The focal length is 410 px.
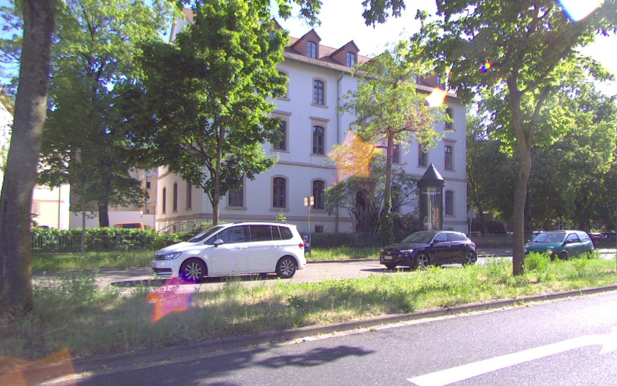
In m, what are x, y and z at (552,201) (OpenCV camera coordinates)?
(25.32, 0.94, 44.20)

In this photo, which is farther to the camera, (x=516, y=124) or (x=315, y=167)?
(x=315, y=167)

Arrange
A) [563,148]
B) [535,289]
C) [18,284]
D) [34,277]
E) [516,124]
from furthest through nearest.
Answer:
[563,148], [516,124], [535,289], [34,277], [18,284]

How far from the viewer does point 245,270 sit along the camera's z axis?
1123 centimetres

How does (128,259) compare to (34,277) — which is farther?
(128,259)

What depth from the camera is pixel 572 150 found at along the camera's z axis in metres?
35.7

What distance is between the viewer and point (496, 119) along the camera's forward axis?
32.9 feet

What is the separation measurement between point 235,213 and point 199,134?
11.7 metres

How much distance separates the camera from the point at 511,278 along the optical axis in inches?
367

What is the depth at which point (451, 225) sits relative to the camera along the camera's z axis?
1572 inches

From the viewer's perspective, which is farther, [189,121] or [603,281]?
[189,121]

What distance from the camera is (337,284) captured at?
7763 mm

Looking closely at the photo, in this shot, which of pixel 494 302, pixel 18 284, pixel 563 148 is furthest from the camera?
pixel 563 148

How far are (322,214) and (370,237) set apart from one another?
4867mm

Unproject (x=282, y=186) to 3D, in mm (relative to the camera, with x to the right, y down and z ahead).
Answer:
(-2035, -466, 30856)

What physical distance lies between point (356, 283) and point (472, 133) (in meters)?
39.0

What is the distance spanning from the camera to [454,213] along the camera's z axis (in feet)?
132

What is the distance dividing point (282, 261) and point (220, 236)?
2.05 meters

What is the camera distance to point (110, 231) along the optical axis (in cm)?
2108

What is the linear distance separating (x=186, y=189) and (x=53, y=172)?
16336 millimetres

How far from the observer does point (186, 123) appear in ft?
61.4

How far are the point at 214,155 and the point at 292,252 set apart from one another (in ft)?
26.4

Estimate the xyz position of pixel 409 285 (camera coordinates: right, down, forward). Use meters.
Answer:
(2.06, 1.81, 8.40)
